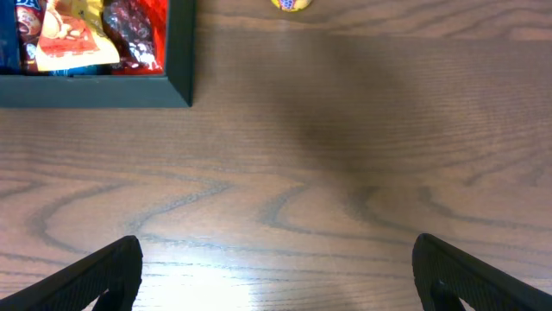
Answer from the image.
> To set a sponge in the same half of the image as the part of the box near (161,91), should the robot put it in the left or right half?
left
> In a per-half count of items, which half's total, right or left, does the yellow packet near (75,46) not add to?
right
